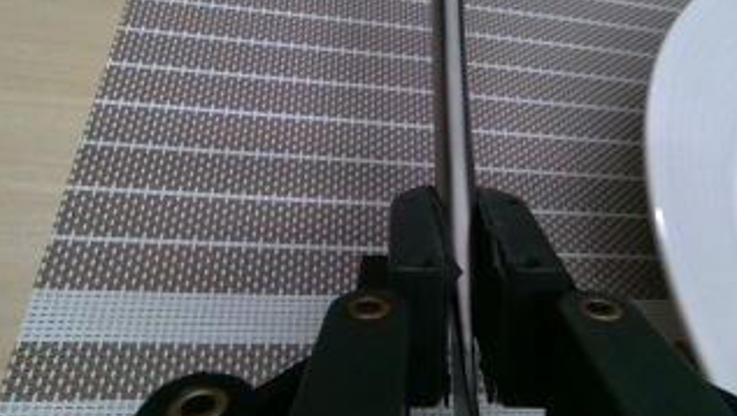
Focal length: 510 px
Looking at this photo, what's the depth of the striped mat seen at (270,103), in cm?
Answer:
Approximately 14.2 centimeters.
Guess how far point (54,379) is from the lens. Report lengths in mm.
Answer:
Point (54,379) sits about 107 millimeters away.
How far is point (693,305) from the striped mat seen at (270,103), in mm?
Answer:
Approximately 113 millimeters.
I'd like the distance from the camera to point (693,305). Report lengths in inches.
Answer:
Approximately 3.6 inches.
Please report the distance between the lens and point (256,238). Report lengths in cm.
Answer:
That's 12.5 centimeters.
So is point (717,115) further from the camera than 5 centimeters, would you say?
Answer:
Yep.
